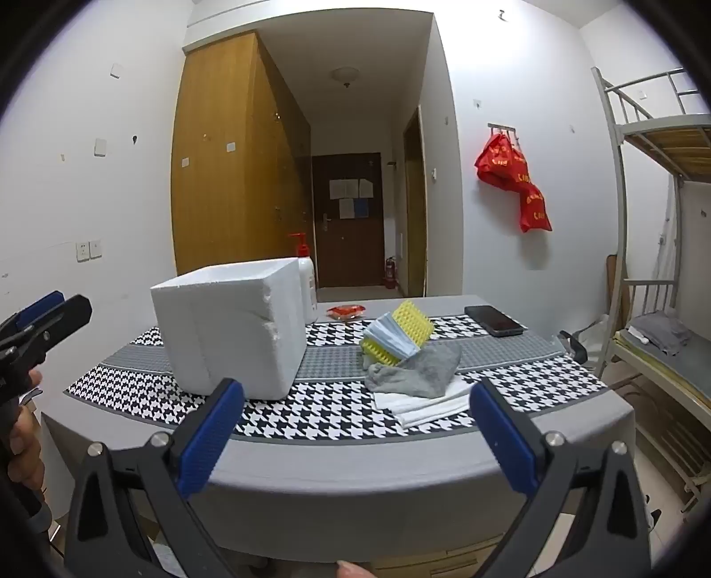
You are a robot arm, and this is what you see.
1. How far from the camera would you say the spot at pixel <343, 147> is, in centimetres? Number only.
363.2
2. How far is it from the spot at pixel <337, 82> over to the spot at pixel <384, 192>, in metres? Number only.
1.872
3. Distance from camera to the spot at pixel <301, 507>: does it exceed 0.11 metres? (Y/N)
Y
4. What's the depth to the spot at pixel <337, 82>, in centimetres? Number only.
221.6
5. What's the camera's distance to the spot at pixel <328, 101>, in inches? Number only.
106.3
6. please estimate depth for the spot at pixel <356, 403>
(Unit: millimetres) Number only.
322
